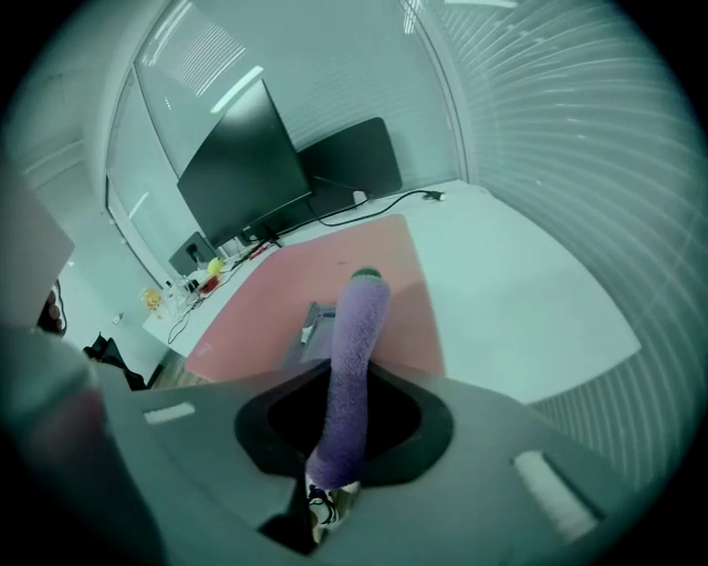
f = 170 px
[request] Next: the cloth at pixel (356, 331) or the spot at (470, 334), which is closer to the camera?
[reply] cloth at pixel (356, 331)
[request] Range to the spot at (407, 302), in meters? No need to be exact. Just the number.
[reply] 0.19
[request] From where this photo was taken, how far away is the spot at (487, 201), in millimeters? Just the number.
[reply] 305
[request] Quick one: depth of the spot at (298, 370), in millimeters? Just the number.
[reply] 82
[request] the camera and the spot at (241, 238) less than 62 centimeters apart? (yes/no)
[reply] no
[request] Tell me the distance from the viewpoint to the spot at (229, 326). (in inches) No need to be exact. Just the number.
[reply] 12
